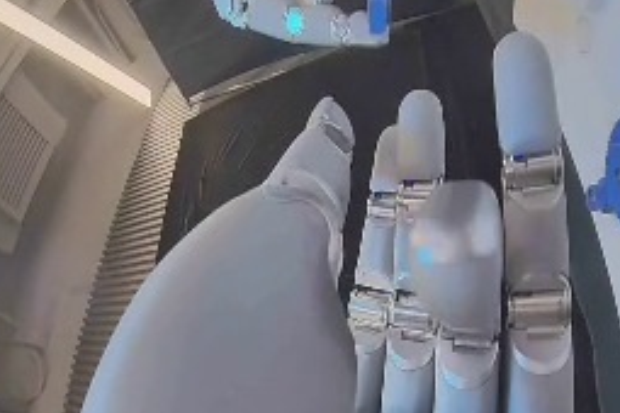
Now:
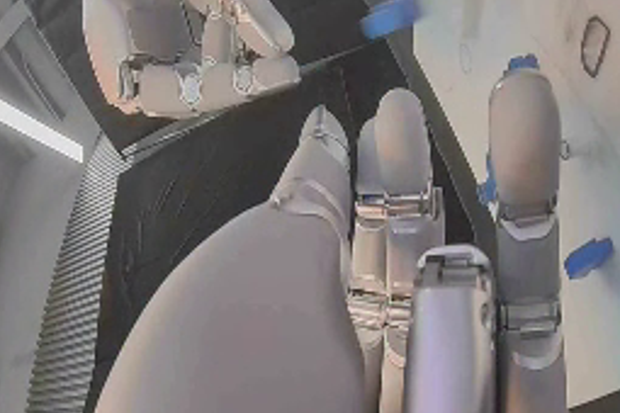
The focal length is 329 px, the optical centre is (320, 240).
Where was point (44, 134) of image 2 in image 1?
[114, 76]
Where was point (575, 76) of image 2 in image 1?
out of view
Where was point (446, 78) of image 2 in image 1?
[555, 56]
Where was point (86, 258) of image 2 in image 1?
[149, 200]
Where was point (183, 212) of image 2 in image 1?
[249, 164]
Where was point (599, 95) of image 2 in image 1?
out of view
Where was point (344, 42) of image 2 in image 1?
[428, 4]
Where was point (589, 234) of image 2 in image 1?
out of view
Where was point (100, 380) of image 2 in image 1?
hidden
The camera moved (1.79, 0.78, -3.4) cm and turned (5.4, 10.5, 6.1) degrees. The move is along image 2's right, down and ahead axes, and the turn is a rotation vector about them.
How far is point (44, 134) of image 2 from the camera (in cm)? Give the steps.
In image 1: (114, 76)
Lens distortion: too large to triangulate
Depth by eye ≈ 142.7 cm
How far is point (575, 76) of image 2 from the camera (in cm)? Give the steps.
In image 1: out of view, so can't triangulate
Depth by eye ≈ 13.3 cm
